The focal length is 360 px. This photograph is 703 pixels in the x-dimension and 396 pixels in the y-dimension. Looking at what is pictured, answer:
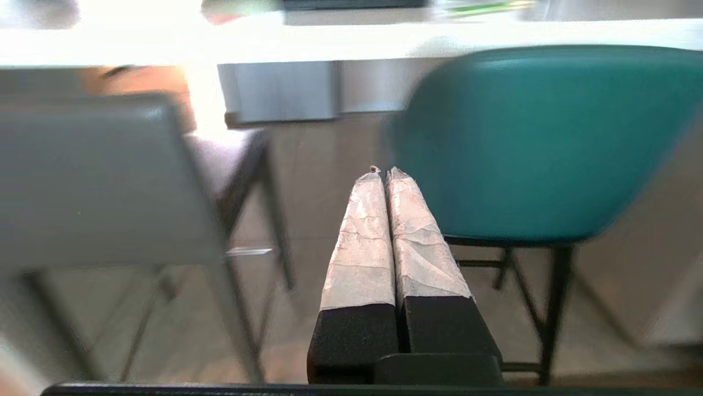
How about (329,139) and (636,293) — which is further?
(329,139)

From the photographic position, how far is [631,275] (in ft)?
3.089

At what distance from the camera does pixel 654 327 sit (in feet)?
2.900

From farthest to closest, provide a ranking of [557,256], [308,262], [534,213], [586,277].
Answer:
[308,262] → [586,277] → [557,256] → [534,213]

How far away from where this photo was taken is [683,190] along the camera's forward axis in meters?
0.784

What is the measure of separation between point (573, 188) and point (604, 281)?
732 millimetres

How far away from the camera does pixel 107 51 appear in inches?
17.03

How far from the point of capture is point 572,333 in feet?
3.511

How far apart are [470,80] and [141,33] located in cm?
39.3

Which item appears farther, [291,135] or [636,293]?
[291,135]

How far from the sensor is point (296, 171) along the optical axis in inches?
72.97

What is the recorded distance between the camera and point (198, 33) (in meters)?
0.428

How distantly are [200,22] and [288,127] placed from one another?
1.845 metres

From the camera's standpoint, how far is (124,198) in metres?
0.476

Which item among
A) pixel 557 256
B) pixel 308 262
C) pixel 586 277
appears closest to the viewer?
pixel 557 256

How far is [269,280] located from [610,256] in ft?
3.507

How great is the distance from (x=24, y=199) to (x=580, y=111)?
0.711 meters

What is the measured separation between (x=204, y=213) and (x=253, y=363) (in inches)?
14.72

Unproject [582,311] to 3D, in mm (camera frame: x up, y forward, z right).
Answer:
(-350, 1129, 723)

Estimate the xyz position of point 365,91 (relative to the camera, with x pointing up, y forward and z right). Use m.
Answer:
(0.730, 2.373, 0.069)

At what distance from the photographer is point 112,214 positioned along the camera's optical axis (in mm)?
489

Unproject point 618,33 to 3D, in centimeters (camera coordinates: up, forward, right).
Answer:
(22.0, 46.6, 34.6)
